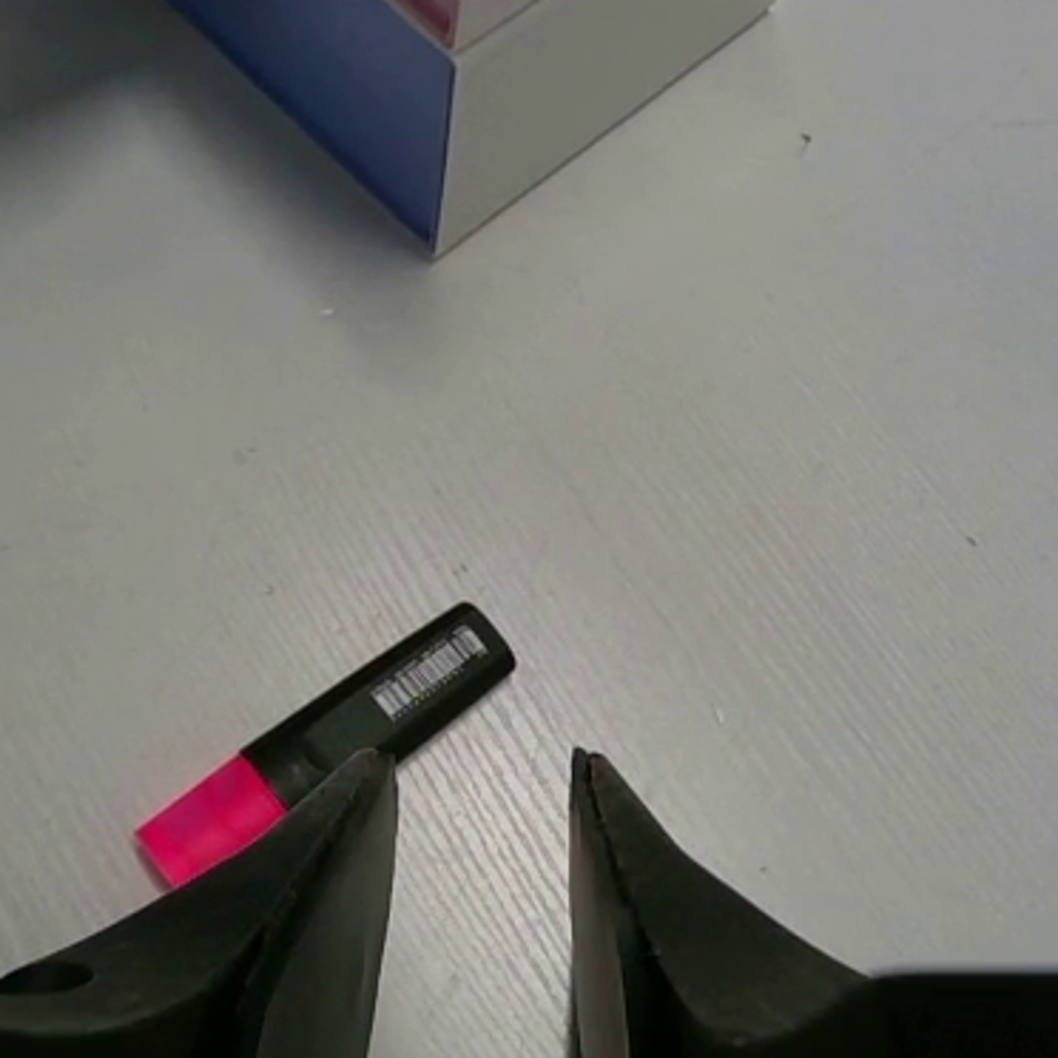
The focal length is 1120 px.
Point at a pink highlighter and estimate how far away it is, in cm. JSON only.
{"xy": [442, 669], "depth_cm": 29.4}
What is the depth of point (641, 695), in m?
0.313
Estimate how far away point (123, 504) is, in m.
0.308
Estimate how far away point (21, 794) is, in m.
0.281
